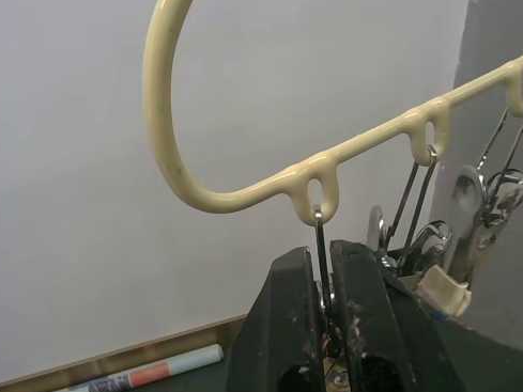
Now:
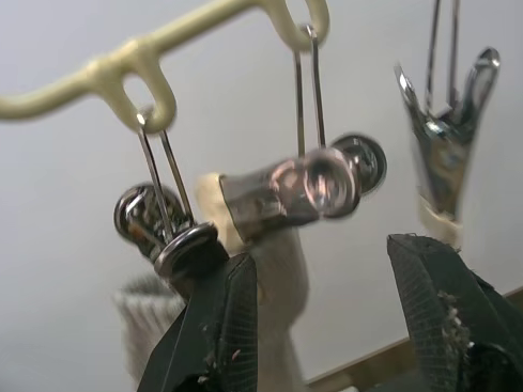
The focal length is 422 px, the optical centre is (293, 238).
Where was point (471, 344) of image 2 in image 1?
on the gripper
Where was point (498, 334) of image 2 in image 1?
on the gripper
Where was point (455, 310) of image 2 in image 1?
on the gripper
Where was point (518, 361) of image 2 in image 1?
on the gripper
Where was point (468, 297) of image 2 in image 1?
on the gripper
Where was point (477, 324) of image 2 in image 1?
on the gripper
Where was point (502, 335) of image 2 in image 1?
on the gripper
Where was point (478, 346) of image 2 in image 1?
on the gripper
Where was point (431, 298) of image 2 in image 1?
on the gripper
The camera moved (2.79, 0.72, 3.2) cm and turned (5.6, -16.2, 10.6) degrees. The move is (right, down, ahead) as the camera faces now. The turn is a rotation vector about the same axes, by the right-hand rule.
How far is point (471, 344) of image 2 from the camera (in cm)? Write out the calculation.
In image 1: it moves with the camera, so can't triangulate
Estimated depth: about 6.5 cm
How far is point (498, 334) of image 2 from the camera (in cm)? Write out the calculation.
In image 1: it moves with the camera, so can't triangulate
Estimated depth: about 6.6 cm
